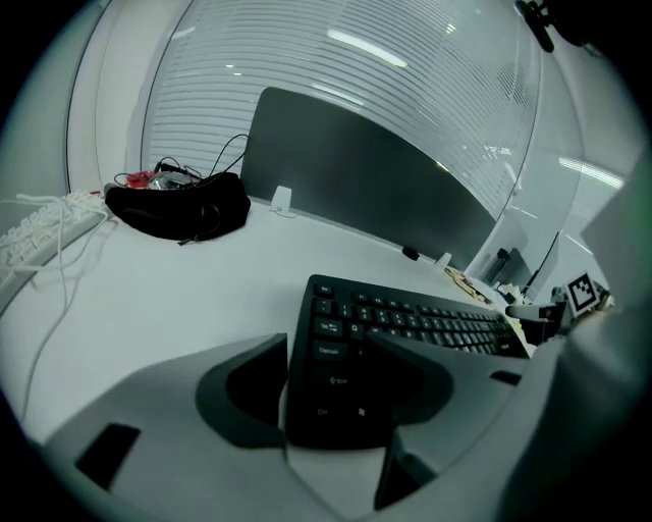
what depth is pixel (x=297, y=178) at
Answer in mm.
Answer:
301 millimetres.
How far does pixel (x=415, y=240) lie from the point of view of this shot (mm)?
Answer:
404 millimetres.
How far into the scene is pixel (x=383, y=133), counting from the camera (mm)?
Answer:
252 millimetres.
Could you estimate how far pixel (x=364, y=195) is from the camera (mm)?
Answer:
329 millimetres.
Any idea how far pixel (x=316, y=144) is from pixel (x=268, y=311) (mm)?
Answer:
311 millimetres.
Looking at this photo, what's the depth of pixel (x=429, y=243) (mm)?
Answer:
412 millimetres.
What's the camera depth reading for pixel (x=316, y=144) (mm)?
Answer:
263 millimetres.
